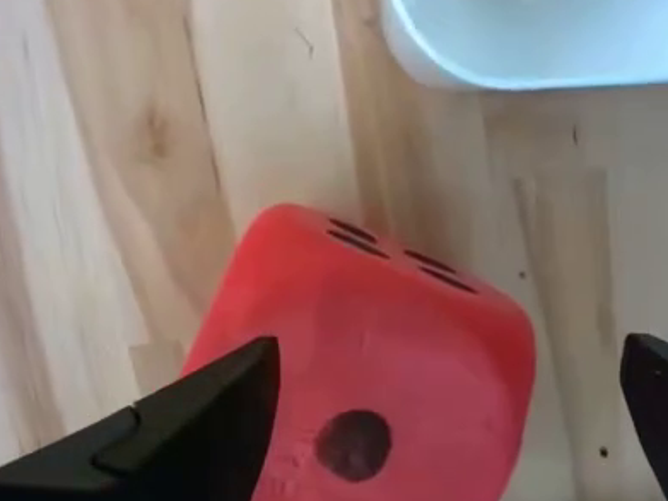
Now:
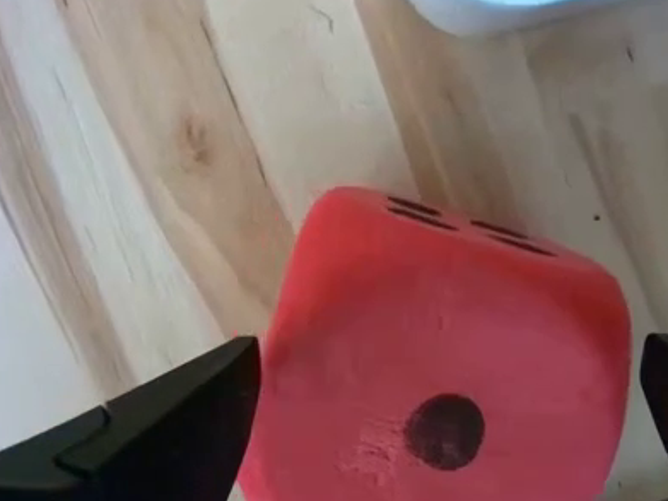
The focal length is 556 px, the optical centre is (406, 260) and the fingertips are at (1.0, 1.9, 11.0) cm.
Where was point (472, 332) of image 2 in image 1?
[390, 362]
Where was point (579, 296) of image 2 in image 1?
[495, 334]
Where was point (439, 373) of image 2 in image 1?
[356, 390]
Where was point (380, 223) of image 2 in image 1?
[318, 244]
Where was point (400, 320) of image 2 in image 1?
[327, 340]
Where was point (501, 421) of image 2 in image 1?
[408, 441]
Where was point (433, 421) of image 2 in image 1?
[343, 434]
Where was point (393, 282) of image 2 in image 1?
[326, 305]
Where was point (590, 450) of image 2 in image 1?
[486, 478]
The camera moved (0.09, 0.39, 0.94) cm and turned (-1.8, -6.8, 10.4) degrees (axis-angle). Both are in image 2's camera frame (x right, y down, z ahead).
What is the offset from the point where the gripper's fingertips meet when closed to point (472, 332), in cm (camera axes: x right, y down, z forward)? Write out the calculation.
Match in image 1: (390, 362)
Lens distortion: small
Corrected for the turn = (390, 362) rotated by (1.8, 6.8, -10.4) degrees = (473, 340)
Parallax in y = 340 - 332 = 8 px, too small to triangulate
Depth by eye: about 10.7 cm
Right of the camera = (x - centre x) * depth / focal length = (472 - 406) * 10.7 / 556 = 1.3 cm
Down from the camera = (y - centre y) * depth / focal length = (332 - 260) * 10.7 / 556 = 1.4 cm
Offset = (right, down, depth) - fingertips = (1.3, 1.4, 10.7) - (1.0, 1.9, 11.0) = (0.3, -0.5, -0.3) cm
Between the fingers? yes
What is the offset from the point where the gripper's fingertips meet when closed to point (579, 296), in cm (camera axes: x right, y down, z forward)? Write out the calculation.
Match in image 1: (495, 334)
Lens distortion: small
Corrected for the turn = (495, 334) rotated by (1.8, 6.8, -10.4) degrees = (574, 294)
Parallax in x = 574 - 579 = -5 px, too small to triangulate
Depth by eye: about 11.0 cm
Right of the camera = (x - centre x) * depth / focal length = (579 - 406) * 11.0 / 556 = 3.4 cm
Down from the camera = (y - centre y) * depth / focal length = (296 - 260) * 11.0 / 556 = 0.7 cm
Offset = (right, down, depth) - fingertips = (3.4, 0.7, 11.0) - (1.0, 1.9, 11.0) = (2.4, -1.2, 0.0) cm
Between the fingers? maybe
